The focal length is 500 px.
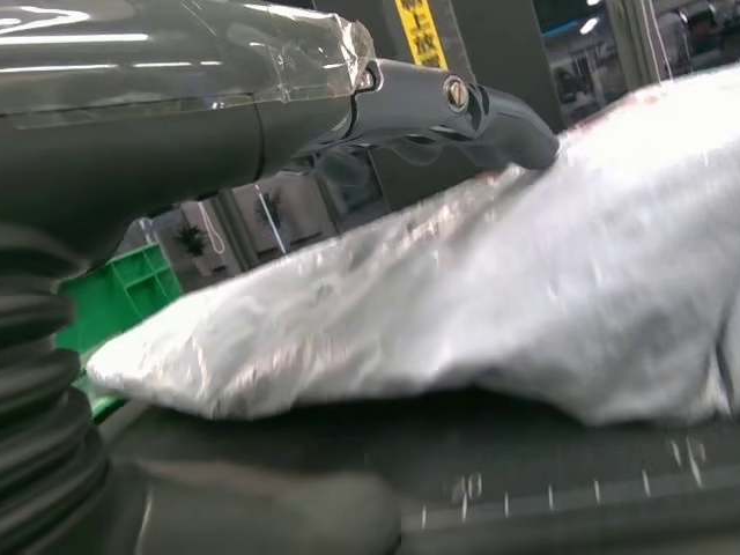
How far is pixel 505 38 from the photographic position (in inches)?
13.49

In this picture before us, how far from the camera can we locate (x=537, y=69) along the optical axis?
343mm

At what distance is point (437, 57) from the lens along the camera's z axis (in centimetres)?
36.0

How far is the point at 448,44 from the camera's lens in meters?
0.36

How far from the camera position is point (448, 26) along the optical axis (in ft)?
1.15

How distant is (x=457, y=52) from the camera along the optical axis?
355mm
